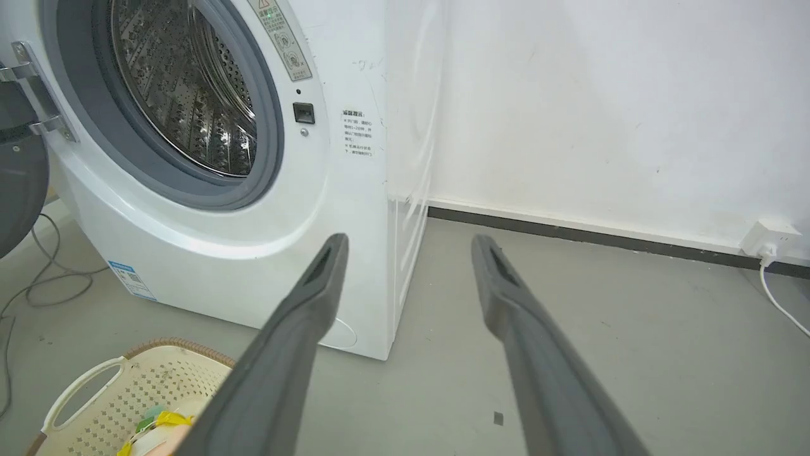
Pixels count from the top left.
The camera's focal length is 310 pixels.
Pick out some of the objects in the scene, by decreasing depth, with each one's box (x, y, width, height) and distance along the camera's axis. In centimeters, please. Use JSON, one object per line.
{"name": "white washing machine", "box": [0, 0, 447, 360], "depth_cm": 58.7}
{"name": "beige laundry basket", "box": [27, 338, 207, 118], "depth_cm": 50.5}

